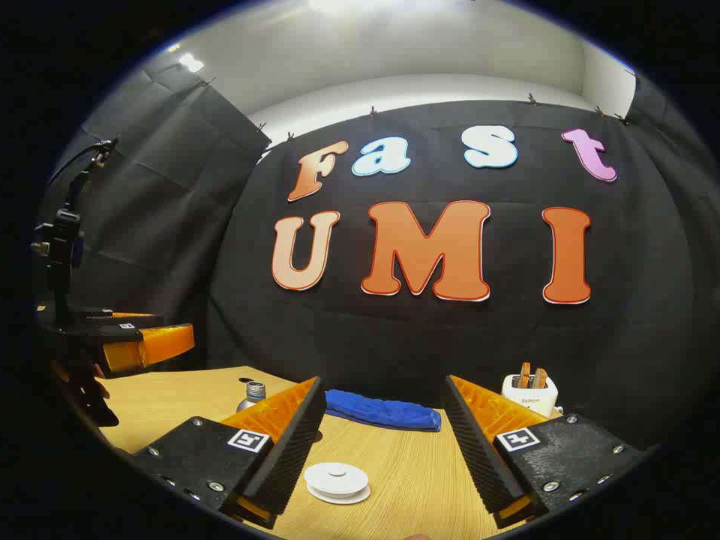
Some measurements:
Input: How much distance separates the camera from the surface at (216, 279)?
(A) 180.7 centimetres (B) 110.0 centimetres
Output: (B)
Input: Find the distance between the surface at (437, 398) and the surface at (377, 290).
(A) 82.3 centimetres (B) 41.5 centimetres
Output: (B)
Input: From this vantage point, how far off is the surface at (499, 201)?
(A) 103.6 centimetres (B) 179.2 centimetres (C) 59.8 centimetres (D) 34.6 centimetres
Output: (C)
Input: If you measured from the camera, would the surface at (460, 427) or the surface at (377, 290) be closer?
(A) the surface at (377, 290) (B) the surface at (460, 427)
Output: (B)
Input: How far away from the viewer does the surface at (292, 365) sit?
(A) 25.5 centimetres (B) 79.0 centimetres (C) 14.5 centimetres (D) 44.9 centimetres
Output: (B)
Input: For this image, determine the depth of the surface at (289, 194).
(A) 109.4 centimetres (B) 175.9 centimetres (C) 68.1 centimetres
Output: (A)
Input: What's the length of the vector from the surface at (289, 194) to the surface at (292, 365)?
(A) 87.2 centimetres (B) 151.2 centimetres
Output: (A)
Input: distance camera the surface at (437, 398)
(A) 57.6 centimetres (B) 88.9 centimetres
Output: (A)
